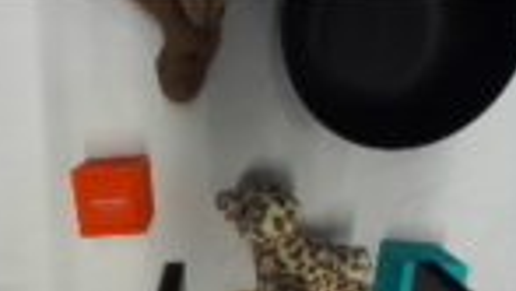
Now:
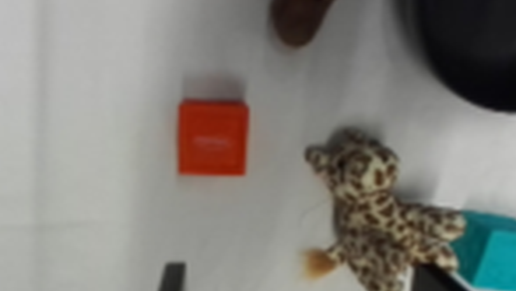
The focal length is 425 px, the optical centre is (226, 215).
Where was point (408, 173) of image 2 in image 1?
[322, 210]
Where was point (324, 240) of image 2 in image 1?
[249, 282]
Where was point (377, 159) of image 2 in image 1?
[275, 205]
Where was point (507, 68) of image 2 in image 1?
[401, 100]
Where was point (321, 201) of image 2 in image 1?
[239, 245]
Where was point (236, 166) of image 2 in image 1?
[138, 224]
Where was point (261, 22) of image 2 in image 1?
[152, 79]
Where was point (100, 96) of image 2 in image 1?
[4, 164]
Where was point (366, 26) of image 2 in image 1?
[256, 72]
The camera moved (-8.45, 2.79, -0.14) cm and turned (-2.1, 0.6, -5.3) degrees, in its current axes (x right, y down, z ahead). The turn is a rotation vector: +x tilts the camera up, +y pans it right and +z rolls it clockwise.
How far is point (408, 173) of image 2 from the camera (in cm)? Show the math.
Same point in image 1: (322, 210)
Lens distortion: small
Without the rotation = (322, 210) rotated by (2.1, -0.6, 5.3) degrees = (318, 203)
Parallax in x = 318 - 408 = -90 px
Pixels from centre = 318 - 226 = 92 px
Depth = (focal length * move right - pixels from centre * move ahead) / parallax = (425 * (-8.45) - 92 * (-0.14)) / (-90) = (-3591.25 - (-12.88)) / (-90) = -3578.37 / (-90) = 39.8 cm
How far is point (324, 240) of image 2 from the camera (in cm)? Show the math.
Same point in image 1: (249, 282)
Lens distortion: small
Without the rotation = (249, 282) rotated by (2.1, -0.6, 5.3) degrees = (239, 268)
Parallax in x = 239 - 324 = -85 px
Pixels from centre = 239 - 226 = 13 px
Depth = (focal length * move right - pixels from centre * move ahead) / parallax = (425 * (-8.45) - 13 * (-0.14)) / (-85) = (-3591.25 - (-1.82)) / (-85) = -3589.43 / (-85) = 42.2 cm
